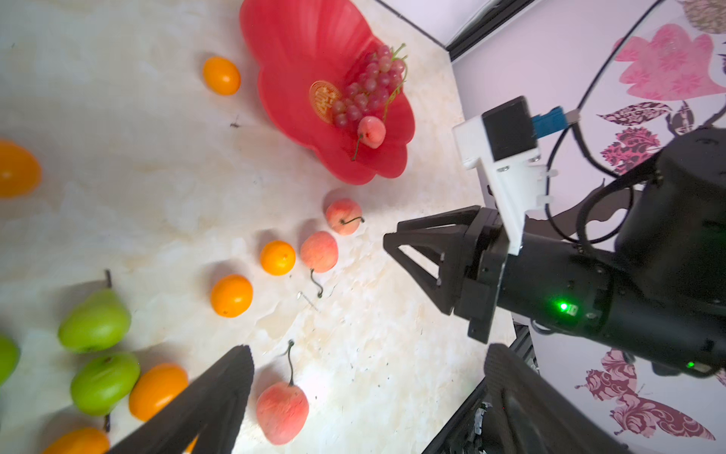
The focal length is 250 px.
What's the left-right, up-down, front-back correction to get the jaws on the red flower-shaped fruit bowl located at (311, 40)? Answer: left: 69 mm, up: 133 mm, forward: 344 mm
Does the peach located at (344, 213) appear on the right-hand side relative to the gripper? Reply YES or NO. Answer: NO
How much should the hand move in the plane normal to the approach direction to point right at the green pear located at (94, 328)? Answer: left: 165 mm, down: 39 mm
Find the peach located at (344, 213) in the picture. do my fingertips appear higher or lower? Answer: lower
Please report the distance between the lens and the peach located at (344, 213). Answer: 294 mm
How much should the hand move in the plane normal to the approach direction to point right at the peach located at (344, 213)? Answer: left: 22 mm, down: 41 mm
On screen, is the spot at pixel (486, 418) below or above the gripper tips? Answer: below
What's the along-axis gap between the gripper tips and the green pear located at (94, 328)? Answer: 50 mm
